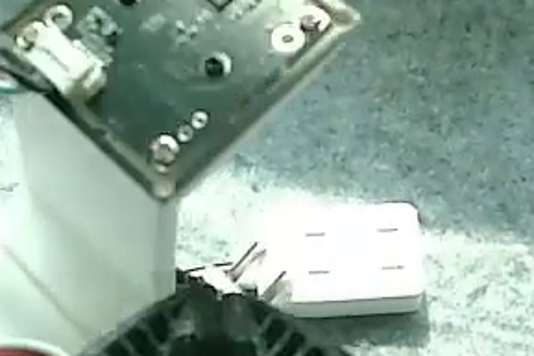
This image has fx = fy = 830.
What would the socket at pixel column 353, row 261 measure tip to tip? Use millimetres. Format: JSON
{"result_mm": 56}
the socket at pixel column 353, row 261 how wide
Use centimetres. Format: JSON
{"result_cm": 3.3}
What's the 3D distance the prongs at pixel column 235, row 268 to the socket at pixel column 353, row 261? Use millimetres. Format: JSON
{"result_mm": 36}
